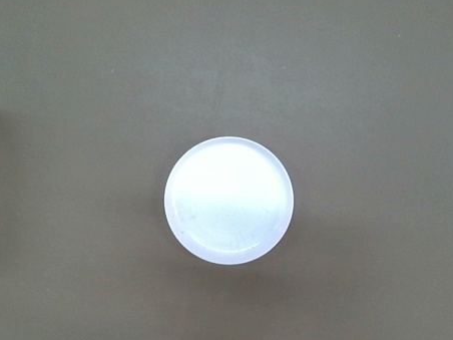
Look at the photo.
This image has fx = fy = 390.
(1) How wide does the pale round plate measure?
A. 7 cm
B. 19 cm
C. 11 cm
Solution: B. 19 cm
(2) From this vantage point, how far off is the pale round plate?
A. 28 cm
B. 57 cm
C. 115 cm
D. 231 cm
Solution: B. 57 cm
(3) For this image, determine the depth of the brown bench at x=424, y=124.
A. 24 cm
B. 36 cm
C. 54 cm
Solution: C. 54 cm
